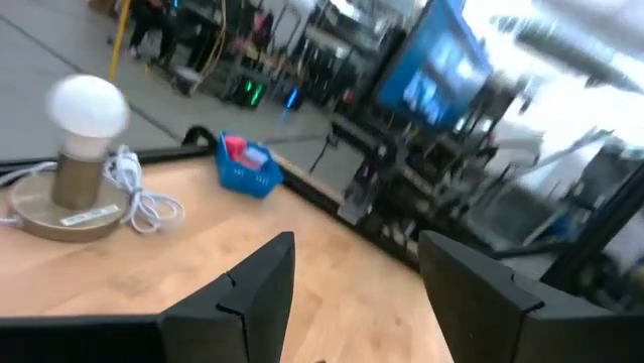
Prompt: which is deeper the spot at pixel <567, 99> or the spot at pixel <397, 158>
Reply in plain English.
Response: I think the spot at pixel <567, 99>.

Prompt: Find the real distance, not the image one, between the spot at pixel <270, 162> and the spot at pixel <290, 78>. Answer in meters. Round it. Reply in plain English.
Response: Looks like 4.4 m.

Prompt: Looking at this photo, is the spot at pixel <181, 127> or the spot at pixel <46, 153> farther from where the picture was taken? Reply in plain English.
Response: I'd go with the spot at pixel <181, 127>.

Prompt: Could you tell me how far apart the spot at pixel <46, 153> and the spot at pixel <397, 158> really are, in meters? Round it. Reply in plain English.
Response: I'd say 1.9 m.

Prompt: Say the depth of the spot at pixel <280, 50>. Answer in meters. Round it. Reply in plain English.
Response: It's about 4.7 m away.

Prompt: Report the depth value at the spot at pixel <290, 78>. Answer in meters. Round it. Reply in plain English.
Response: Somewhere near 4.8 m.

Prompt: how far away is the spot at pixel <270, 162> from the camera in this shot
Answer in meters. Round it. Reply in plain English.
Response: About 0.7 m.

